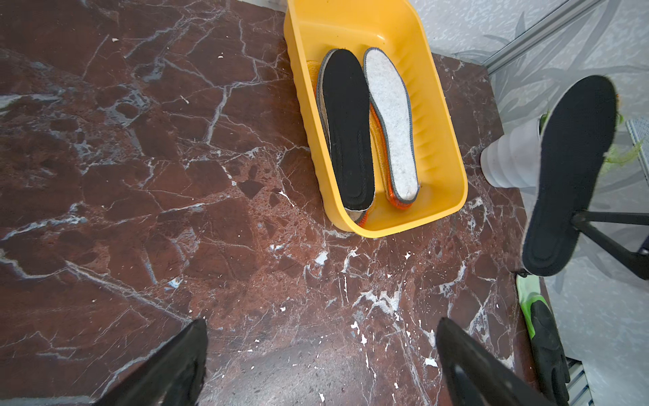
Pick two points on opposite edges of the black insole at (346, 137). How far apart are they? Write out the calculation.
Real size ~ 23.7 cm
Edge pixels: (341, 49), (350, 209)
Apparent size = sqrt((350 - 341)**2 + (209 - 49)**2) = 160 px
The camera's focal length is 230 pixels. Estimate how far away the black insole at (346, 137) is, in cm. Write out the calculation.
Distance = focal length * real size / apparent size = 230 * 23.7 / 160 = 34.1 cm
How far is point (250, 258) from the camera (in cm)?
27.8
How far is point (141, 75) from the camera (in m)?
0.264
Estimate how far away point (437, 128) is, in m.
0.393
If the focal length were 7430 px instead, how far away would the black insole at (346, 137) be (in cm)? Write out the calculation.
Distance = focal length * real size / apparent size = 7430 * 23.7 / 160 = 1100.6 cm
